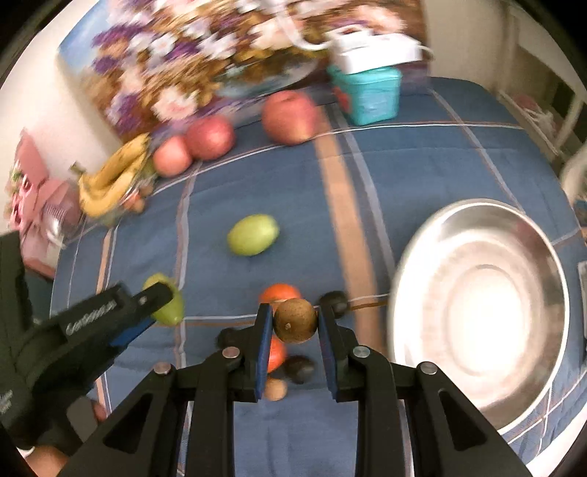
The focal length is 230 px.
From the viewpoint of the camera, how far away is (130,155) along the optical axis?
10.64 inches

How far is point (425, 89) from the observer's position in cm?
26.6

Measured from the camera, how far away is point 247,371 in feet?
0.232

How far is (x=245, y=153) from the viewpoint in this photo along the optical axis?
12.00 inches

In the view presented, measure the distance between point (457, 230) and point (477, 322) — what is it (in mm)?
93

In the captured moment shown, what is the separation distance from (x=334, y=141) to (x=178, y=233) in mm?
245

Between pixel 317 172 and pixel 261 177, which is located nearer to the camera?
pixel 317 172

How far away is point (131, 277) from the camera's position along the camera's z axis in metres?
0.282

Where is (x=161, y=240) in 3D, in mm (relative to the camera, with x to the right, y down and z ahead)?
(-191, -17, 288)

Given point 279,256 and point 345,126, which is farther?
point 345,126

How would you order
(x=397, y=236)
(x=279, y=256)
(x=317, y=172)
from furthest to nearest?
(x=317, y=172), (x=279, y=256), (x=397, y=236)

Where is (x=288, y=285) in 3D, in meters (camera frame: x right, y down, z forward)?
(-0.003, 0.032, 0.217)

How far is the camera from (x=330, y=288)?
20.5 centimetres

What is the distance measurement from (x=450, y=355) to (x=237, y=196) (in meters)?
0.297

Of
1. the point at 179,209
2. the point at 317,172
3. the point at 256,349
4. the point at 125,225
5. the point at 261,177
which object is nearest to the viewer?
the point at 256,349

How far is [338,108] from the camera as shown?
301mm

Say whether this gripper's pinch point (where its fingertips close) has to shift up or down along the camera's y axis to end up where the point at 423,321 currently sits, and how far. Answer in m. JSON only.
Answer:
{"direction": "down", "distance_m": 0.026}

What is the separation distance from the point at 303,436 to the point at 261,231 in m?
0.204

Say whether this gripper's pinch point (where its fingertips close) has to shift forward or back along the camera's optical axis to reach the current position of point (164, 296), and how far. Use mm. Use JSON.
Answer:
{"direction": "forward", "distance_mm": 19}

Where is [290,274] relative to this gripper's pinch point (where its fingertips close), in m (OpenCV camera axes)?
(-0.003, -0.014, 0.091)

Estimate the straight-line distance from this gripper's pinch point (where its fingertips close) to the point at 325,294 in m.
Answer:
0.068

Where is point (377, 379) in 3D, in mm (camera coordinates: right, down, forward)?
(27, 41, 61)

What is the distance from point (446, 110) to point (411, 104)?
64 millimetres

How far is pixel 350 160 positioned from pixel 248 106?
0.665 feet

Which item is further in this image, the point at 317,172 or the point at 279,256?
the point at 317,172

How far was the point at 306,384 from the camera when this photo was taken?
17.8 cm

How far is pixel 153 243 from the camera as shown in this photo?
29.0cm
